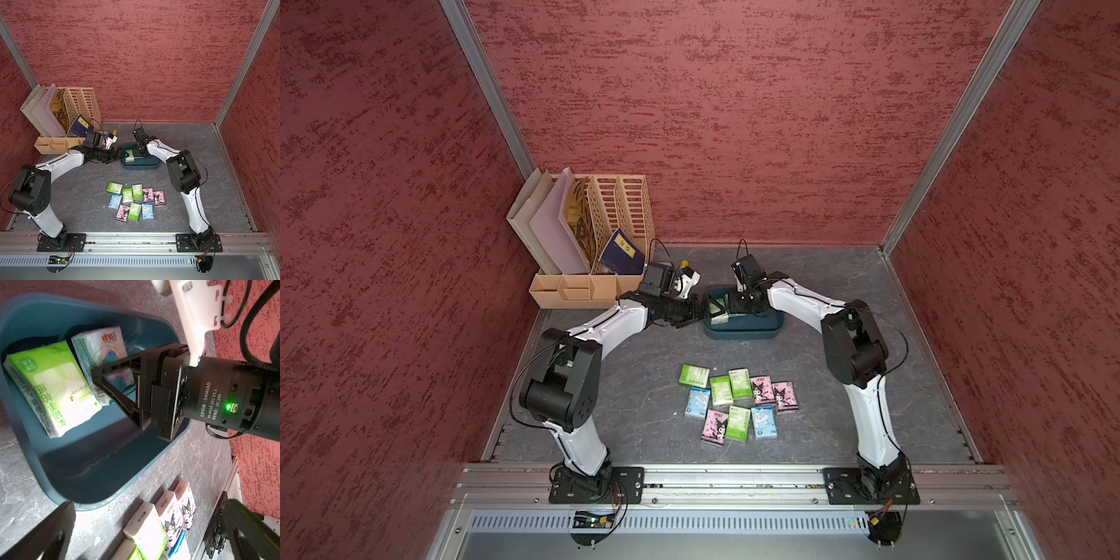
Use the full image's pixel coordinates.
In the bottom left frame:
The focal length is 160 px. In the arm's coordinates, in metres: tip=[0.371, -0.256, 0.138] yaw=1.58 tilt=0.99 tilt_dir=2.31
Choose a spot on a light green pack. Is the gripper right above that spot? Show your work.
Light green pack: pixel (53, 386)
Where the gripper would land: (68, 478)
Error right in the picture ~ -0.030 m
Error up in the picture ~ 0.083 m
Picture right, in the arm's axes = (cos(yaw), sin(yaw)) = (cos(1.58), sin(1.58)) = (-0.009, 1.000)
Picture up, in the arm's axes = (-sin(yaw), cos(yaw)) = (-1.000, -0.009)
Move = error right * picture right + error up * picture up = -0.030 * (-0.009, 1.000) + 0.083 * (-1.000, -0.009) = (-0.083, -0.031) m
Goal = tip + move = (0.371, -0.256) + (-0.083, -0.031) = (0.288, -0.287) m
Length of the move = sqrt((-0.083)**2 + (-0.031)**2) = 0.089 m
Lined up (within 0.02 m)? 0.089 >= 0.02, so no
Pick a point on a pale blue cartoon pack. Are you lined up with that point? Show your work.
Pale blue cartoon pack: pixel (102, 345)
Where the gripper would land: (68, 478)
Error right in the picture ~ 0.005 m
Error up in the picture ~ 0.128 m
Picture right, in the arm's axes = (cos(yaw), sin(yaw)) = (cos(1.58), sin(1.58)) = (-0.009, 1.000)
Picture up, in the arm's axes = (-sin(yaw), cos(yaw)) = (-1.000, -0.009)
Move = error right * picture right + error up * picture up = 0.005 * (-0.009, 1.000) + 0.128 * (-1.000, -0.009) = (-0.128, 0.004) m
Goal = tip + move = (0.371, -0.256) + (-0.128, 0.004) = (0.243, -0.252) m
Length of the move = sqrt((-0.128)**2 + 0.004**2) = 0.128 m
Lined up (within 0.02 m)? 0.128 >= 0.02, so no
